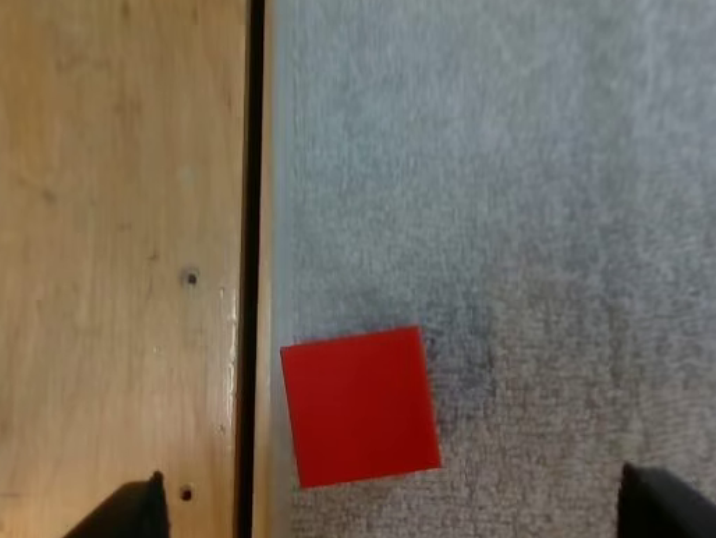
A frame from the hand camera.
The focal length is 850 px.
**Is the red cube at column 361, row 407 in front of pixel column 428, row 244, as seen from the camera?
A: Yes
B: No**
A

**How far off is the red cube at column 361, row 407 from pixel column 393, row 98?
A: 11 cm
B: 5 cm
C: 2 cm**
A

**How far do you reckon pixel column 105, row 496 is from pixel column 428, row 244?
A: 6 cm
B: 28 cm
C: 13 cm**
C

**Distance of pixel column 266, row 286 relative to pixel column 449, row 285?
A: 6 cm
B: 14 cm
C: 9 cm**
A

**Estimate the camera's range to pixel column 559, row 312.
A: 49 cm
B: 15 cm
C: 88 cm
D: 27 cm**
D

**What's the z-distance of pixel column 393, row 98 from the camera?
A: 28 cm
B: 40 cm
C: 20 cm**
A

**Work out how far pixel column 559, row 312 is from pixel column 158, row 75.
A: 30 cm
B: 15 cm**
B

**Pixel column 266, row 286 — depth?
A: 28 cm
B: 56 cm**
A

